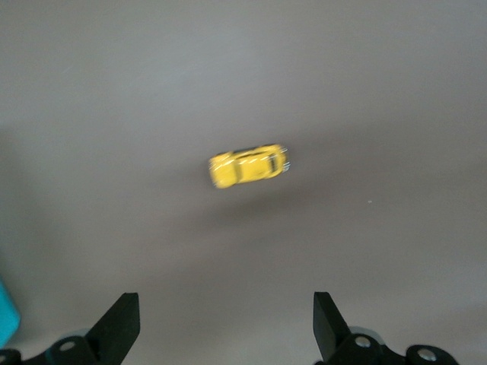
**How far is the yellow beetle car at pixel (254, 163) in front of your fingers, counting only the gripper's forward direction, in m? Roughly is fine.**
0.25

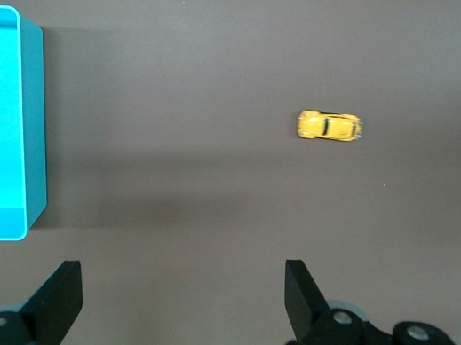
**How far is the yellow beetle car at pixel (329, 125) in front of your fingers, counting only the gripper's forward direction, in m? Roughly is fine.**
0.40

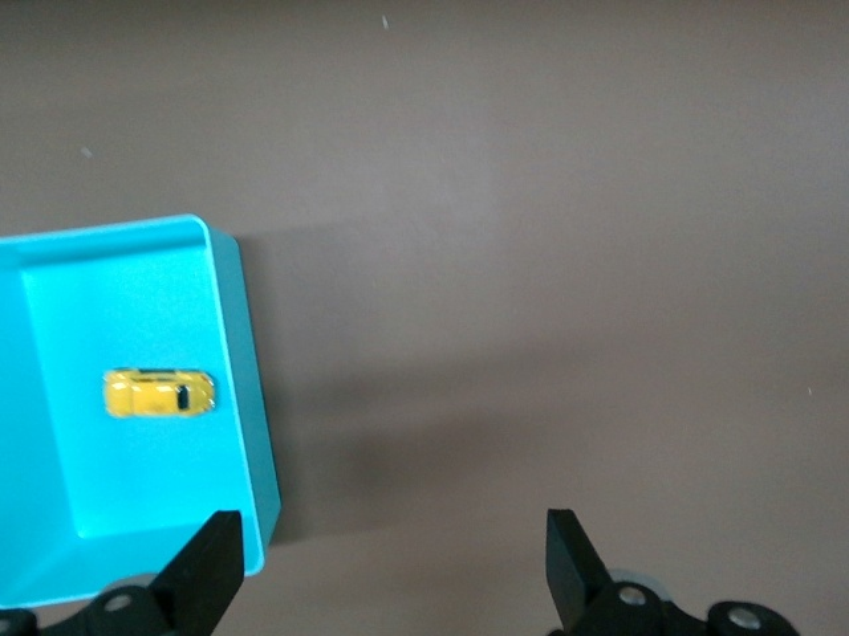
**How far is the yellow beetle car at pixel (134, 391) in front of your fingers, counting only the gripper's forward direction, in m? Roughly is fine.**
0.32

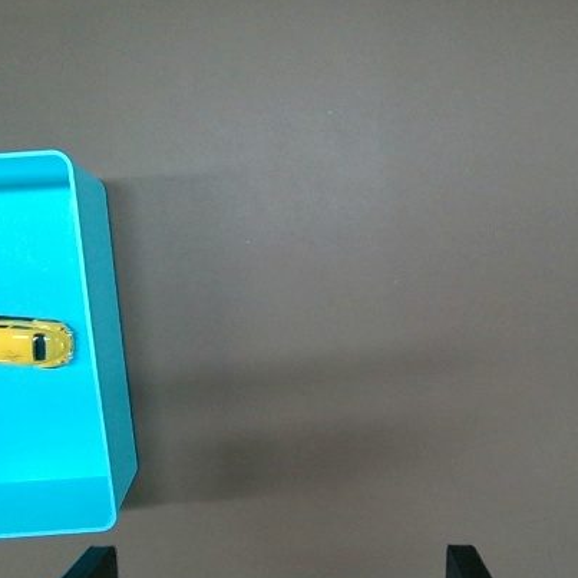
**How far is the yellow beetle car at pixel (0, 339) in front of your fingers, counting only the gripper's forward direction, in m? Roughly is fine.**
0.34

